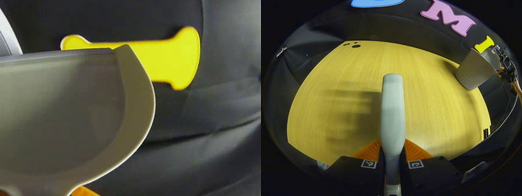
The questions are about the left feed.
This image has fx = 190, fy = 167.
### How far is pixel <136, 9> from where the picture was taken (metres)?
0.295 metres, roughly.

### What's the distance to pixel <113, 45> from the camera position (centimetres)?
34.1 centimetres or so.

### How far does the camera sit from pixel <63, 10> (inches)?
Around 10.7 inches.

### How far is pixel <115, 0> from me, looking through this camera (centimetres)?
Its depth is about 27.7 centimetres.

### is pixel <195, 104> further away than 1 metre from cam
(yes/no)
no

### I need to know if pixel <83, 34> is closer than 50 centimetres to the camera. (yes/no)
yes

